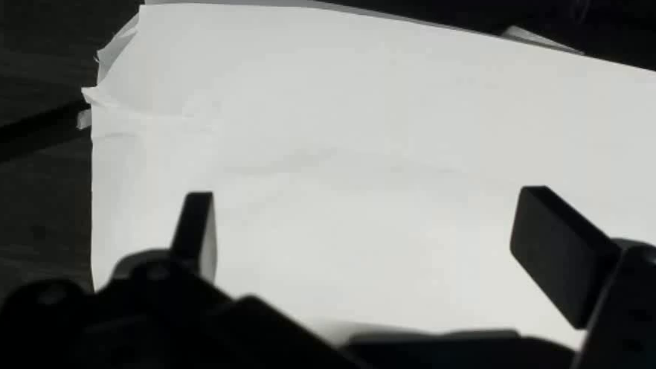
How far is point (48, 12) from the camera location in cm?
118.9

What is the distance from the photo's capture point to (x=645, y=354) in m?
0.09

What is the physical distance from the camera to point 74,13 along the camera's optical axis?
1185mm

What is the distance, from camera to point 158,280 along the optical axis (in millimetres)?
107

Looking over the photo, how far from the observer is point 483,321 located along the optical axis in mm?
437

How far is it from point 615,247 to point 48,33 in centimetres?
132.6

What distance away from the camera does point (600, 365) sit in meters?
0.08

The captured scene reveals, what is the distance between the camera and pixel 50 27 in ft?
3.93

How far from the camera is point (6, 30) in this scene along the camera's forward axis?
1.21 metres

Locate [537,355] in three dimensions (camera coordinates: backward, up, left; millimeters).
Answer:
(-95, -29, -35)

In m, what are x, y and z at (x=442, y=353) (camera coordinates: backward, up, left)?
(-0.093, -0.029, -0.019)

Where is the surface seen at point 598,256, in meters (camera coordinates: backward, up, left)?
(-0.132, -0.017, -0.063)

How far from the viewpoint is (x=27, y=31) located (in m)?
1.20
